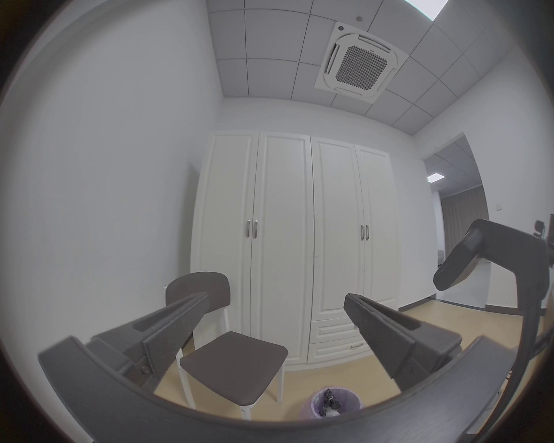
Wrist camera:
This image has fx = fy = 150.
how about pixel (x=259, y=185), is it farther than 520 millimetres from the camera Yes.
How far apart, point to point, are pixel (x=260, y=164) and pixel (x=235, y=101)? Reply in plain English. Roughly 1532 millimetres.
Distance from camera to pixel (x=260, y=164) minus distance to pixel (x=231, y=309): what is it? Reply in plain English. 151 millimetres, approximately.
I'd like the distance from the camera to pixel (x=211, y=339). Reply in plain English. I'd estimate 795 millimetres.
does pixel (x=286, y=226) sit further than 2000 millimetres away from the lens No.
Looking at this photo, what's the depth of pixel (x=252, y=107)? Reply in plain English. It's roughly 1707 millimetres from the lens.
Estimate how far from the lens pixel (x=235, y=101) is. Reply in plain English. About 1704 millimetres.
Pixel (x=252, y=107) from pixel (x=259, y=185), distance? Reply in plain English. Close to 1518 millimetres.
